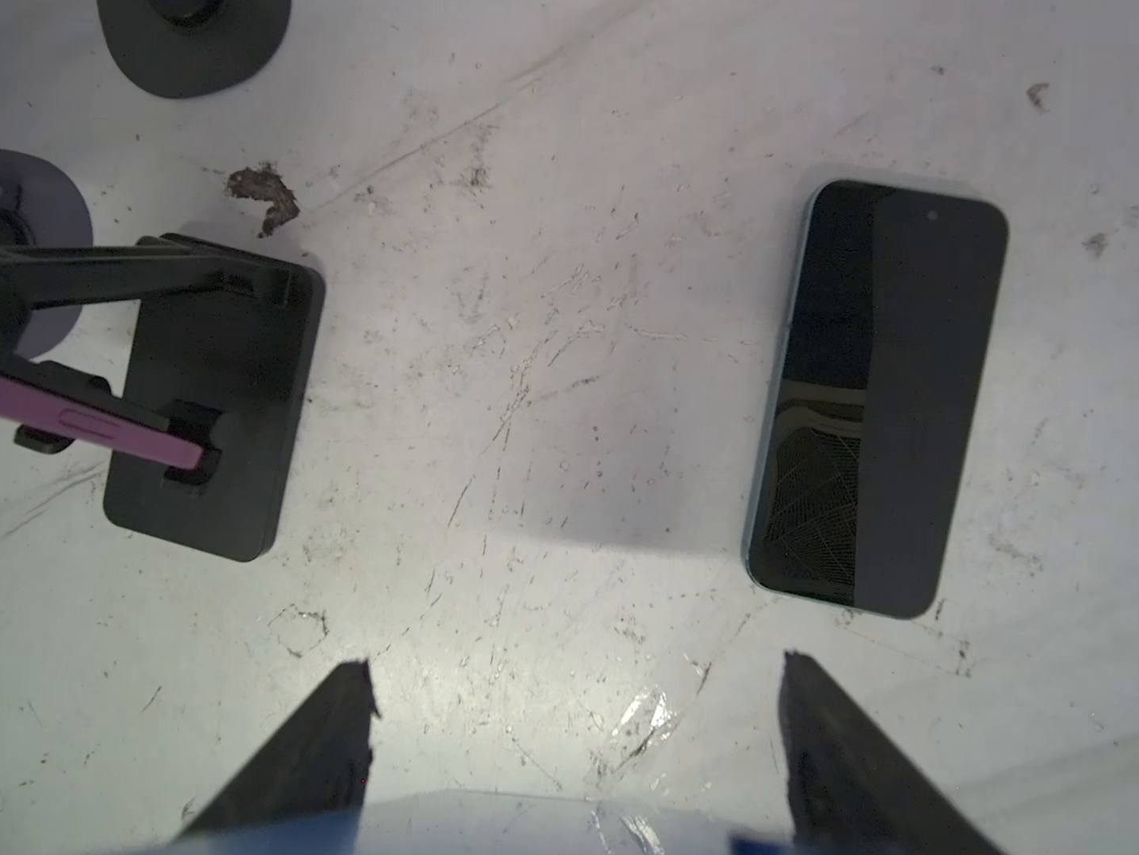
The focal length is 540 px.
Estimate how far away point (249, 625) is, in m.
0.226
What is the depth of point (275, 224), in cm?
22.1
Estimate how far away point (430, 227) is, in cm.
21.6
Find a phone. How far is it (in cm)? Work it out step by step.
Pixel: (899, 269)
Edges: (774, 376), (972, 415)
Size in the image = √((972 − 774)² + (415 − 376)²) = 202 px
True size ≈ 7.2 cm
Depth = focal length × true size ÷ size in the image = 540 × 7.2 ÷ 202 = 19.2 cm
